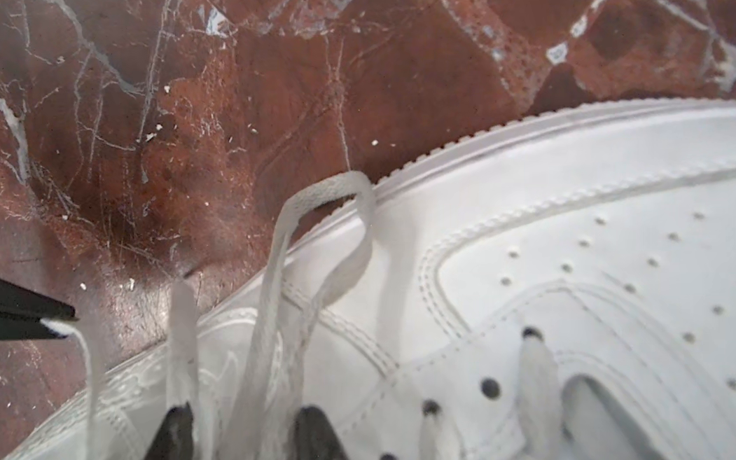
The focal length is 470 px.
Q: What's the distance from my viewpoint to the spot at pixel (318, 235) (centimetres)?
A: 15.0 cm
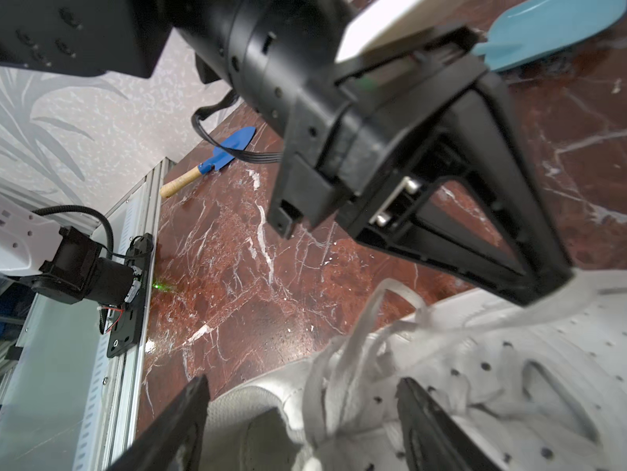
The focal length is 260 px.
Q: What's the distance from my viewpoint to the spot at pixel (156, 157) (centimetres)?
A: 62.0 cm
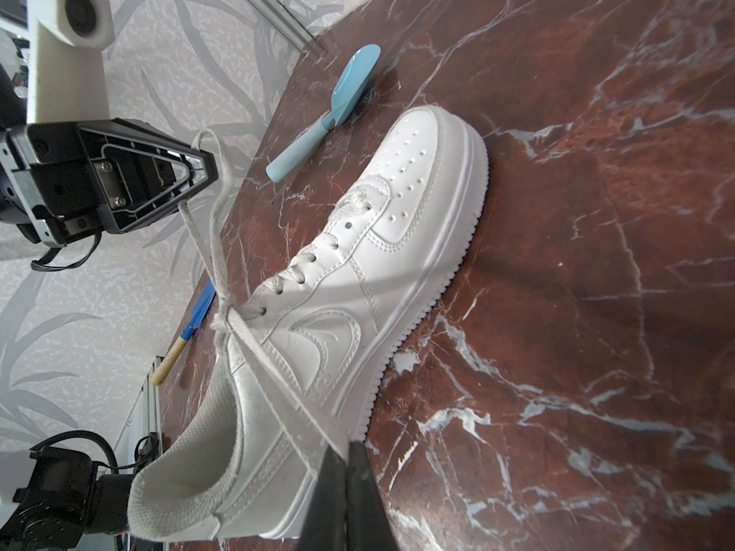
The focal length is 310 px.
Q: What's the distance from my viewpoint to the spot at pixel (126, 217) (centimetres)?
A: 20.0 cm
